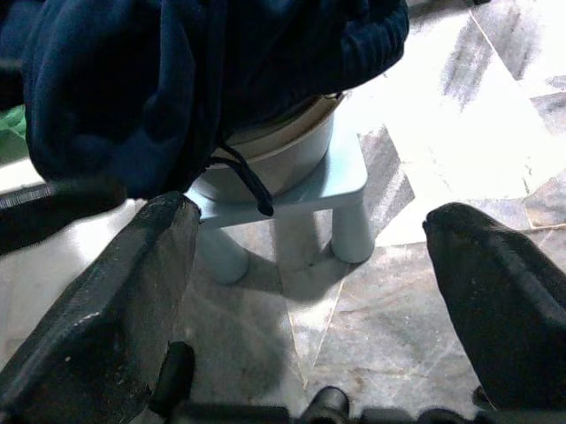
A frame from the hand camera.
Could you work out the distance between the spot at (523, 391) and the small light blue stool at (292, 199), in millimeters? Roughly 431 mm.
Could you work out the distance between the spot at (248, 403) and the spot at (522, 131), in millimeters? Roughly 788 mm.
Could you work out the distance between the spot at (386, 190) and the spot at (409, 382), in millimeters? Roughly 369 mm.
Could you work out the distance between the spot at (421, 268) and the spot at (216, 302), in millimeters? Roughly 413 mm.
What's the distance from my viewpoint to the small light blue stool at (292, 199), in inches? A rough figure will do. Around 19 in.
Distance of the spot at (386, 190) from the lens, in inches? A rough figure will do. Maybe 30 in.
